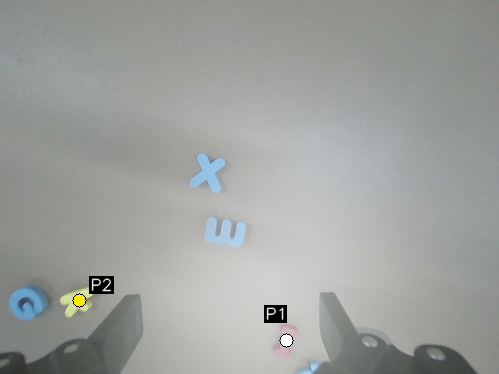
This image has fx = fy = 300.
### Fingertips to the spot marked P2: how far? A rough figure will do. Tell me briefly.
Close to 8 in.

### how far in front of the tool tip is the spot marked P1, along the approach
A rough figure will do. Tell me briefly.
5 in along the approach axis.

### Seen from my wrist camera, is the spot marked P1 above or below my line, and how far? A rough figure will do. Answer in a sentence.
Go 4 in down.

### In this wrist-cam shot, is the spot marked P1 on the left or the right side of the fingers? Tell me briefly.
Right, I think.

